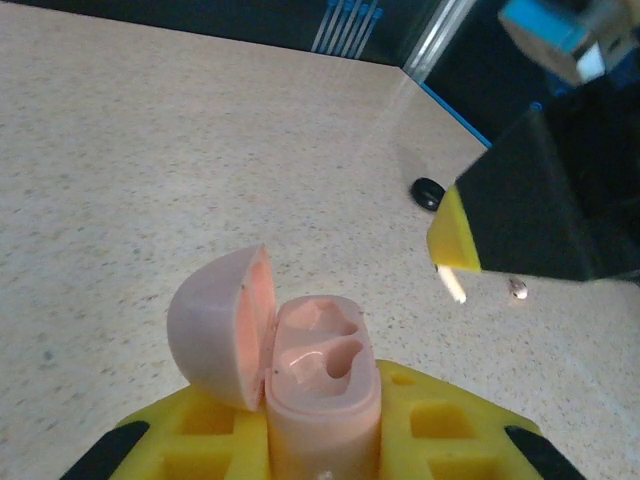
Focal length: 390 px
Comparing point [314, 39] with the pale pink charging case located at [322, 385], the object at greater depth is point [314, 39].
Between point [31, 376] and point [580, 291], the more distant from the lens is point [580, 291].
The range from the camera to point [220, 68] is 496 millimeters.
Of the two, point [416, 336] and point [614, 118], the farther is point [416, 336].
The distance between the lens and point [536, 387] is 344 millimeters.
